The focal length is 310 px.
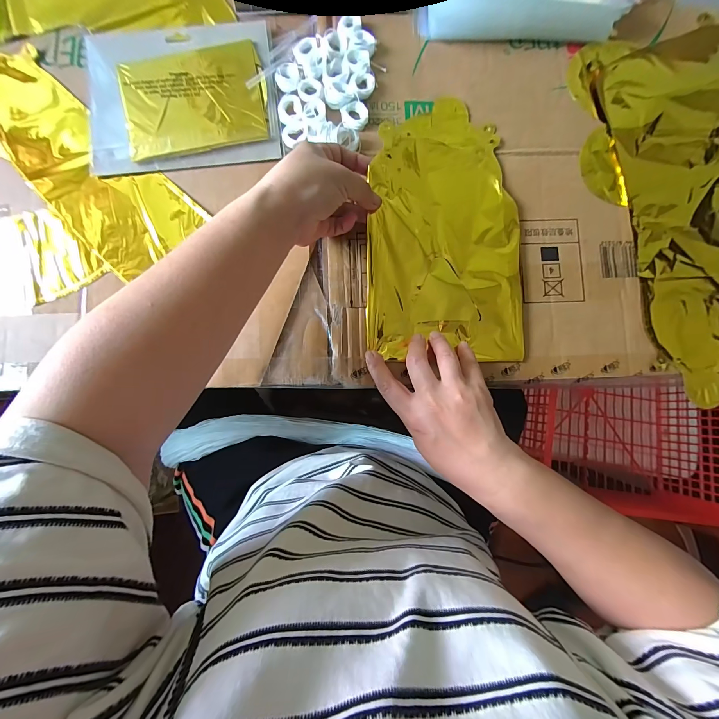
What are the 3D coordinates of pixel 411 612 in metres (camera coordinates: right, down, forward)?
(0.030, 0.146, 0.179)

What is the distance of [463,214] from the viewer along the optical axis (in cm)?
32.5

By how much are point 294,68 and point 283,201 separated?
235 mm

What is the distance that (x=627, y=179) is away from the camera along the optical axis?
1.100ft

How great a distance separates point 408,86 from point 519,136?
0.447ft

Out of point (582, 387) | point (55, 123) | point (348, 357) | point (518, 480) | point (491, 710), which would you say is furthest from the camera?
point (582, 387)

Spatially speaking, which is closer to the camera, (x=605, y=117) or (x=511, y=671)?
(x=511, y=671)

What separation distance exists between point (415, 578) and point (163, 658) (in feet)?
0.477

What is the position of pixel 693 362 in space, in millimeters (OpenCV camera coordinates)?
(351, 3, 326)

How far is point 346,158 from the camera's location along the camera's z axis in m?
0.300

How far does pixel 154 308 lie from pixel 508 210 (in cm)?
33.6

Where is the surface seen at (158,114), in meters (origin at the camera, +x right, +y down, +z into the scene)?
(-0.213, -0.260, 0.329)

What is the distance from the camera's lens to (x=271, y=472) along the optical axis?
1.362 ft

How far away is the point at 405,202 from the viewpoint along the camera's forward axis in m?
0.310

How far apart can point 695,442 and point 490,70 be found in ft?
2.647

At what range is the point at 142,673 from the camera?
0.149 m

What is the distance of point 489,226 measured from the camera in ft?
1.065

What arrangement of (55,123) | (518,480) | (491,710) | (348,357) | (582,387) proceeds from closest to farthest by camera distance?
(491,710) < (518,480) < (348,357) < (55,123) < (582,387)

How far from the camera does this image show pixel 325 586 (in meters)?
0.184

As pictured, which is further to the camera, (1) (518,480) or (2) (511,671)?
(1) (518,480)

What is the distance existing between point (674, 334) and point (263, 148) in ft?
1.582

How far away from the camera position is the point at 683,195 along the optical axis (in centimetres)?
33.0

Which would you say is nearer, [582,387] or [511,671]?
[511,671]
